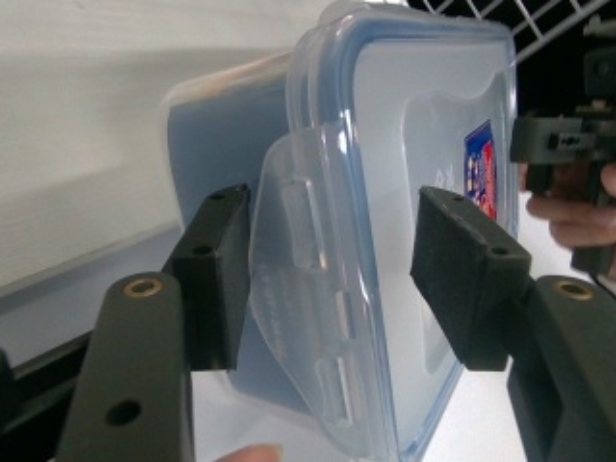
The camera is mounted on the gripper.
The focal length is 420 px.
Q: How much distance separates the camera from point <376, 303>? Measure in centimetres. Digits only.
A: 10.3
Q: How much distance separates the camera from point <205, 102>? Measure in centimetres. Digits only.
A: 12.2
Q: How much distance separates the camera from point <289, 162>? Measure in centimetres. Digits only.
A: 9.8
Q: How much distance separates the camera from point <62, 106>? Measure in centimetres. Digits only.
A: 14.6
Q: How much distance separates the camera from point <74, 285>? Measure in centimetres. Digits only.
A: 13.4
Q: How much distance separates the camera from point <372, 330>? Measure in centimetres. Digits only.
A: 10.4
